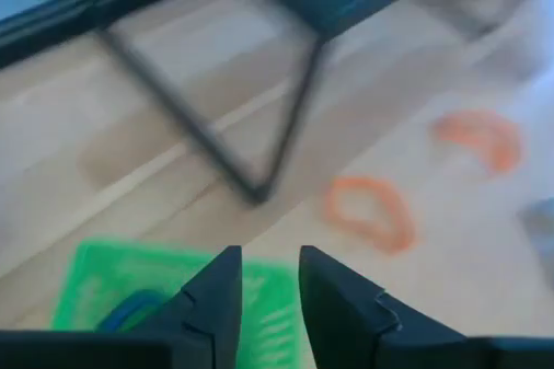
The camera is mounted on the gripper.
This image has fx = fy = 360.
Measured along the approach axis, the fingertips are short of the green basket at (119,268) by 2.7 inches.
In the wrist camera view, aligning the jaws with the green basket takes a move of 2.9 inches to the left and 1.7 inches down.
